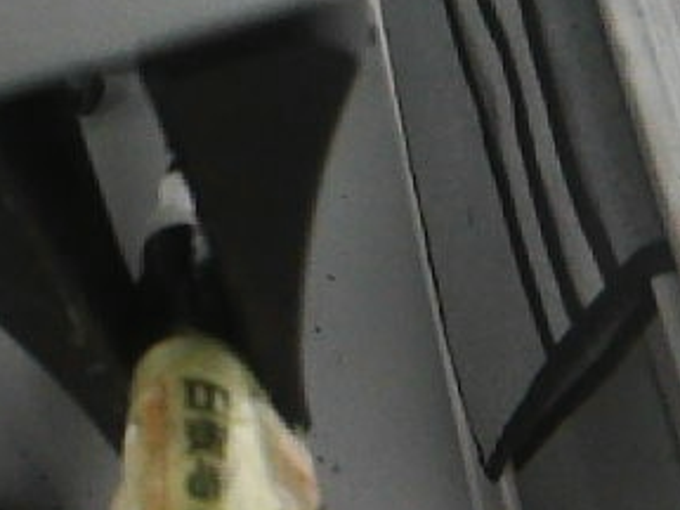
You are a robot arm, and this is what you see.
- nearest to cam (pixel x=64, y=319|pixel x=105, y=234): Pixel x=64, y=319
- pixel x=336, y=501 minus pixel x=567, y=133 depth: 0.642 m
- depth reading for pixel x=296, y=407: 0.152 m
- measured distance pixel x=10, y=38 to pixel x=64, y=319: 0.073 m
- depth gap pixel x=322, y=142 vs pixel x=10, y=38: 0.055 m
- 3D distance between pixel x=567, y=133 and pixel x=336, y=501: 0.708 m
- range pixel x=322, y=142 to pixel x=296, y=407: 0.045 m
